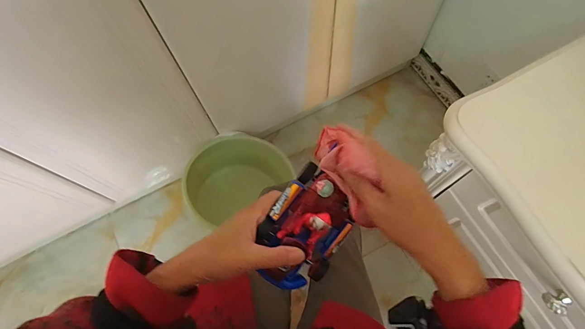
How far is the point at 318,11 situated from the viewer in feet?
2.31

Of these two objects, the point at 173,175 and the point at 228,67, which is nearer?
the point at 228,67

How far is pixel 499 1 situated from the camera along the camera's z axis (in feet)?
2.76

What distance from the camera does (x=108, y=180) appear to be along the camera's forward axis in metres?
0.95

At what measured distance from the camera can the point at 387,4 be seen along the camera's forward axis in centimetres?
80.8

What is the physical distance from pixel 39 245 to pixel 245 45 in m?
0.88

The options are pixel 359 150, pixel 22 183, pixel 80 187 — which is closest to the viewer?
pixel 359 150

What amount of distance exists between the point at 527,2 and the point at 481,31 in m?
0.12

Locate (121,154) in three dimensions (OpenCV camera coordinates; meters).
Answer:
(-0.512, -0.029, 0.919)

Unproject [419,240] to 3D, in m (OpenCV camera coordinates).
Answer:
(0.101, 0.060, 0.243)

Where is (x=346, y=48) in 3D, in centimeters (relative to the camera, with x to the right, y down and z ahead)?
(15.3, -32.9, 87.5)

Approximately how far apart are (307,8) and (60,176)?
82.8cm

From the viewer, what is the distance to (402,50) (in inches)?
39.77

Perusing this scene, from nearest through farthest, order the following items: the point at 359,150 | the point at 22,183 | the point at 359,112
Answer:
the point at 359,150, the point at 22,183, the point at 359,112

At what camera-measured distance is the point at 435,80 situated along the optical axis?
1.08 m

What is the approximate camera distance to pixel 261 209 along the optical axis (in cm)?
30.8

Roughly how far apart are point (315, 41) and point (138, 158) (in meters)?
0.63

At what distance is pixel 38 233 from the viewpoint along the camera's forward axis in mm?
916

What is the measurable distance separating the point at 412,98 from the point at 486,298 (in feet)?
3.41

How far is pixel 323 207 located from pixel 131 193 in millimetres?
906

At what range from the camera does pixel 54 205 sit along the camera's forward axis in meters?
0.91

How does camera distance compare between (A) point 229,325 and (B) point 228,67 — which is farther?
(B) point 228,67

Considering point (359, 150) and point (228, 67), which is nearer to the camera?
point (359, 150)
